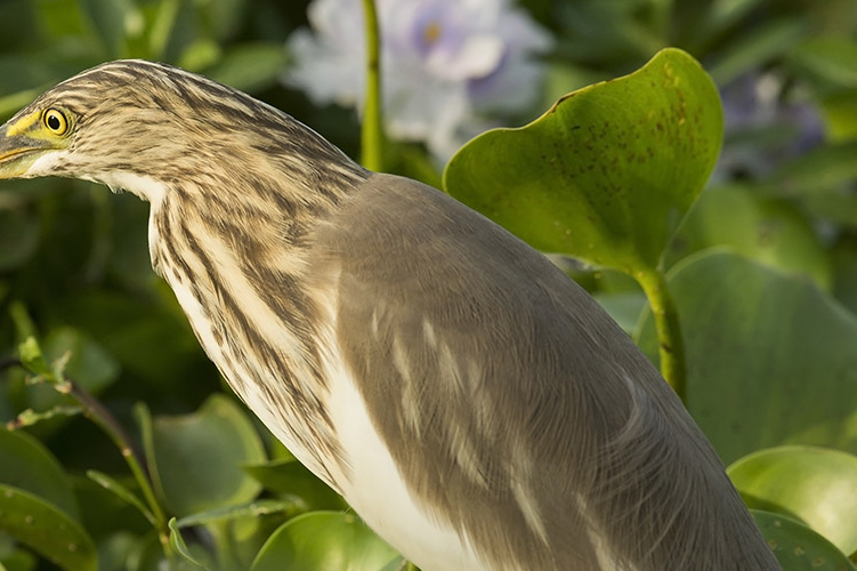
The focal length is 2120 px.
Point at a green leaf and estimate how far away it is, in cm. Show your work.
Pixel: (600, 167)
Endpoints: (479, 210), (721, 118)
Size in the image = √((721 − 479)² + (210 − 118)²) = 259 px
Real size ≈ 6.5 cm
Depth = focal length × real size / size in the image = 2120 × 6.5 / 259 = 53.2 cm
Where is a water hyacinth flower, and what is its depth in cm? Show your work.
Pixel: (428, 42)
Endpoints: (288, 45), (551, 40)
Size in the image = √((551 − 288)² + (45 − 40)²) = 263 px
Real size ≈ 9.0 cm
Depth = focal length × real size / size in the image = 2120 × 9.0 / 263 = 72.5 cm
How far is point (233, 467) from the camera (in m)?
0.601
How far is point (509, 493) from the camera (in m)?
0.482
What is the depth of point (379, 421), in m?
0.486
